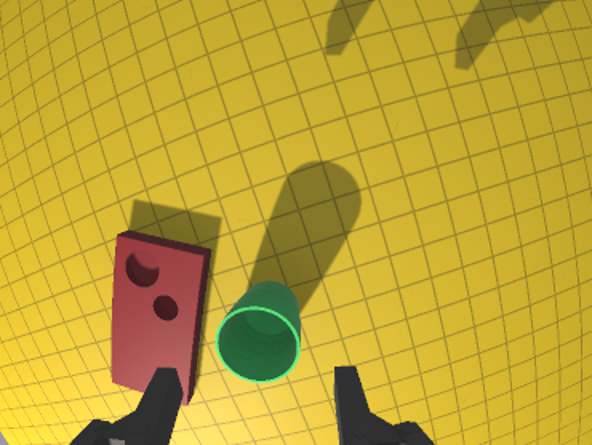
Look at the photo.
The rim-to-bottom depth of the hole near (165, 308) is 1 centimeter.
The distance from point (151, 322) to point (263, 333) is 8 centimeters.
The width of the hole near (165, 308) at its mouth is 2 centimeters.
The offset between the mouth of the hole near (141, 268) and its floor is 1 centimeter.
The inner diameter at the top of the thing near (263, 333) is 4 centimeters.
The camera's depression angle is 80°.
